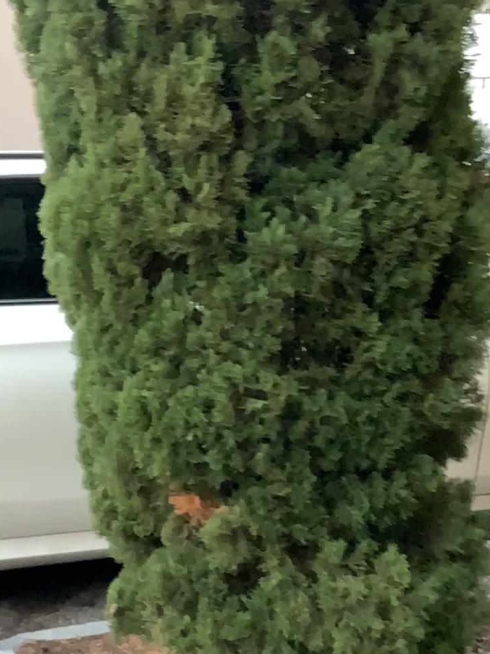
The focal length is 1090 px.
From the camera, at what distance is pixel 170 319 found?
210 centimetres

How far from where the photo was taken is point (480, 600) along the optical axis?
2530mm

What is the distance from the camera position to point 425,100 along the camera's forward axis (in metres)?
2.16

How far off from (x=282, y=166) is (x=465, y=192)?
418 mm

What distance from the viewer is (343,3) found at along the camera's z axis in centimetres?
208

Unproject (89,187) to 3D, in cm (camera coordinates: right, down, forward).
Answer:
(-30, -27, 210)

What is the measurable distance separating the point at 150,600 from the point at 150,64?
1140mm

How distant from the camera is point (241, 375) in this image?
6.91 feet

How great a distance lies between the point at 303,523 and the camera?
7.50ft

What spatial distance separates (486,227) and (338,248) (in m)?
0.41

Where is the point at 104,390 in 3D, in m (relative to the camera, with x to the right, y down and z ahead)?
(-0.30, 0.14, 2.29)

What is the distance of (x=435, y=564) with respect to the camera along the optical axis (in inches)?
95.8

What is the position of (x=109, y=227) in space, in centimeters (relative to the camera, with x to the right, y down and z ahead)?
(-26, -19, 211)

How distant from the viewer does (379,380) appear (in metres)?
2.23

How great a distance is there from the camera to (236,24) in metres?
2.04
